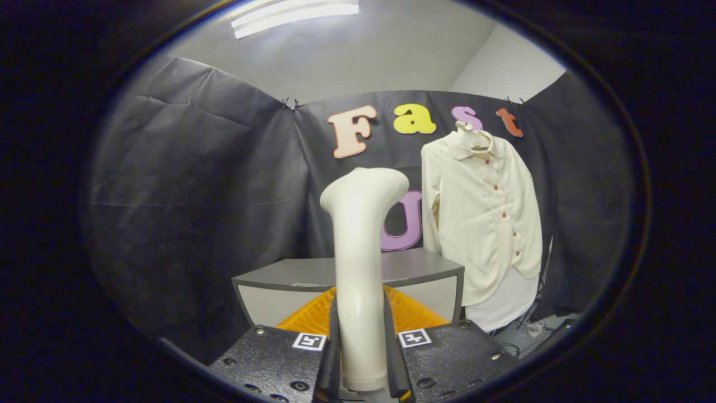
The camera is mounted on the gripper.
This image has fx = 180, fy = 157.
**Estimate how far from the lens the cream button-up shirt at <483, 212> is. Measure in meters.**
0.458 meters

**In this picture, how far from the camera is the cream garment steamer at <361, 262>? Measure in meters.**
0.125 meters

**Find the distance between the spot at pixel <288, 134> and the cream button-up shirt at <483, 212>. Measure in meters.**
0.976 meters

